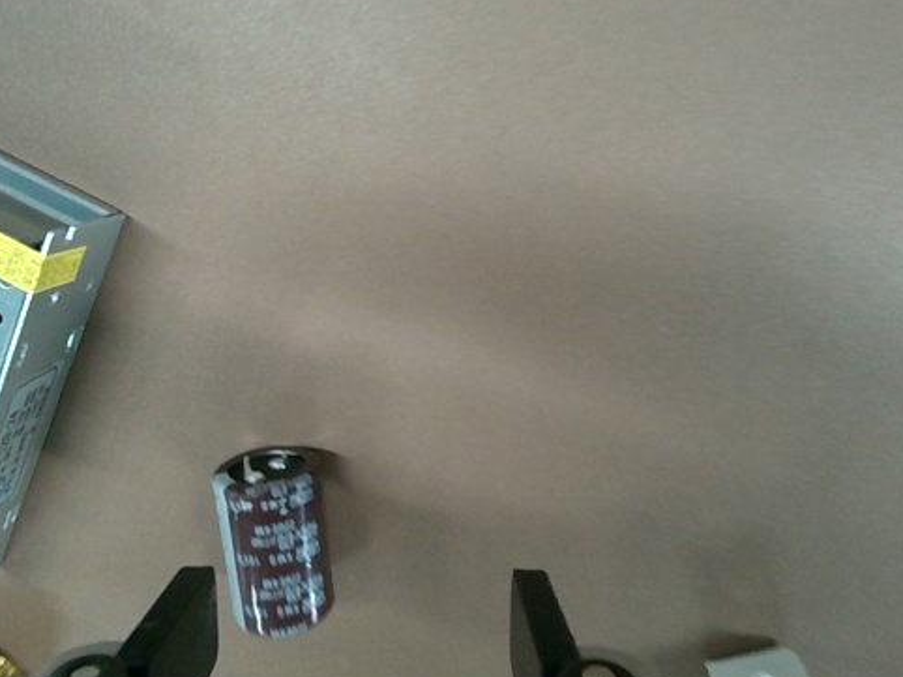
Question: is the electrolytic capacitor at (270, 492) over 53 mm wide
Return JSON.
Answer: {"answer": false}

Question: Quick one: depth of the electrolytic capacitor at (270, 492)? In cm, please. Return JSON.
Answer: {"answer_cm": 19.2}

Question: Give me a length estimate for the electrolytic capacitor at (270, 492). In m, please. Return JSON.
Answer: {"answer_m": 0.052}

